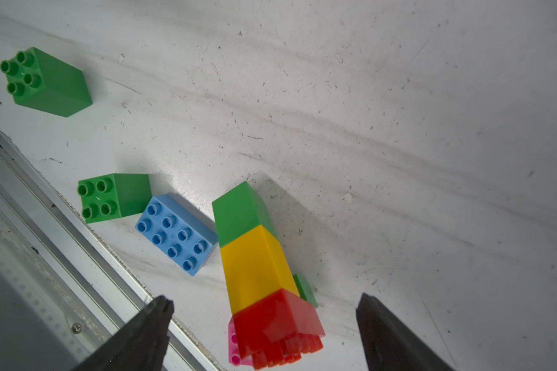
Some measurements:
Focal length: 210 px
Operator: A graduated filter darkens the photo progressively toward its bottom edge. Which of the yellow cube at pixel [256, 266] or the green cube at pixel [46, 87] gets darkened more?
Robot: the yellow cube
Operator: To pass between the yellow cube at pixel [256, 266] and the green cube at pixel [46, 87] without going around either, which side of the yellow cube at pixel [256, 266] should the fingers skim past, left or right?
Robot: left
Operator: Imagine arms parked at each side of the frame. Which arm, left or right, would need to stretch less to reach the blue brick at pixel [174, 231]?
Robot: left
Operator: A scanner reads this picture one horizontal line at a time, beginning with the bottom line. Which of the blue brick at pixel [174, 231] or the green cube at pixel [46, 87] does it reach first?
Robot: the blue brick
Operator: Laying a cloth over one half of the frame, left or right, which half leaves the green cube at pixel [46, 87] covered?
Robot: left
